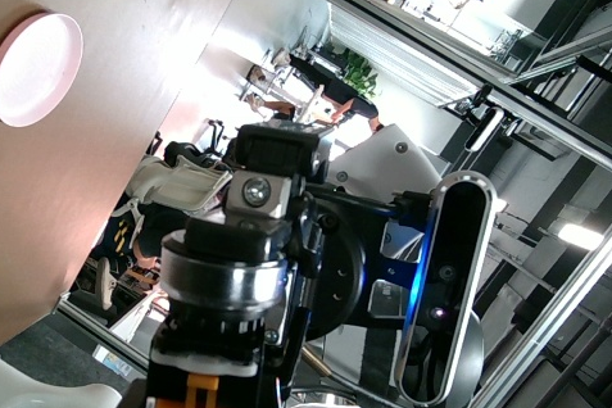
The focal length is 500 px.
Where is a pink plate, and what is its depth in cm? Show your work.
Position in the image: (37, 63)
Endpoints: (4, 121), (64, 15)
Apparent span = sqrt((64 - 4)^2 + (121 - 15)^2) = 122 px
True span: about 18.4 cm
Distance from the camera = focal length * true span / apparent span = 500 * 18.4 / 122 = 75.4 cm
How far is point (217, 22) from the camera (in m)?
1.405
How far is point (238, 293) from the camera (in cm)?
12.3
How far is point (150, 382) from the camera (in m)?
0.127
